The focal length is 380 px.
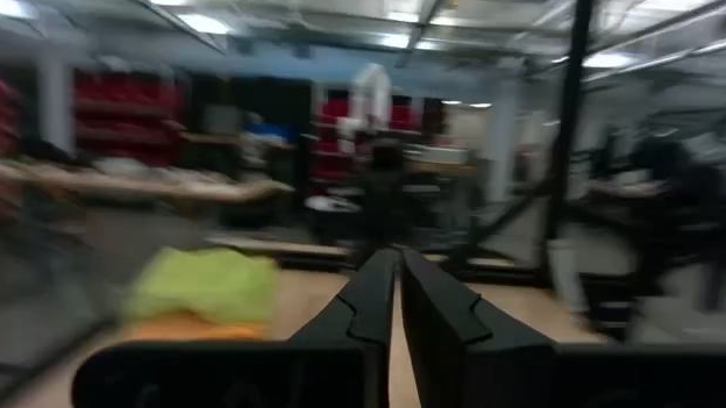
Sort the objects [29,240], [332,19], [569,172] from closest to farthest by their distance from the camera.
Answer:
[569,172], [29,240], [332,19]

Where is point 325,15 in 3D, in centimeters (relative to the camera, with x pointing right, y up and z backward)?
(-41.6, 207.1, -414.0)

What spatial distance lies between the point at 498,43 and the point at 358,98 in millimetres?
2742

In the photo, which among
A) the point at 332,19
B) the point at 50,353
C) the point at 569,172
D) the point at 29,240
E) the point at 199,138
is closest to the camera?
the point at 50,353

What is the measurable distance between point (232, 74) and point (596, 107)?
156.15 inches

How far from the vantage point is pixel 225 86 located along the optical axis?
3.936m

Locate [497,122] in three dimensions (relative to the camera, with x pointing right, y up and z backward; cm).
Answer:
(160.9, 97.4, -448.8)

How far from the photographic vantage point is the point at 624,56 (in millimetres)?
3803

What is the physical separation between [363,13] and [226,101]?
67.92 inches

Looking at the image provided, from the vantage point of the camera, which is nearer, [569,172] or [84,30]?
[569,172]

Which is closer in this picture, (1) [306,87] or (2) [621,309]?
(2) [621,309]

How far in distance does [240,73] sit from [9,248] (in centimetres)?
250.8

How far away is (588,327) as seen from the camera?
0.644 meters

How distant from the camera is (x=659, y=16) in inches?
139.72

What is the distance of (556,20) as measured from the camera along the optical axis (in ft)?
12.399

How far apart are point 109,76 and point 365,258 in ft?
13.559

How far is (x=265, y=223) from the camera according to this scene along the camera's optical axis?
315.2 cm

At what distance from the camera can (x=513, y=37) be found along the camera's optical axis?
418.7 centimetres

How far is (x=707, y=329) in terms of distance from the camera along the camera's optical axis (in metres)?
2.655

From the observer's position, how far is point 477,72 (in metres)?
4.433

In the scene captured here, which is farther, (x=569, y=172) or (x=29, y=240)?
(x=29, y=240)

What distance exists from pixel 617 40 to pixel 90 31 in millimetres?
5345

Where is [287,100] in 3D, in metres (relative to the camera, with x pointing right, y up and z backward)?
(-0.781, 1.076, -3.934)
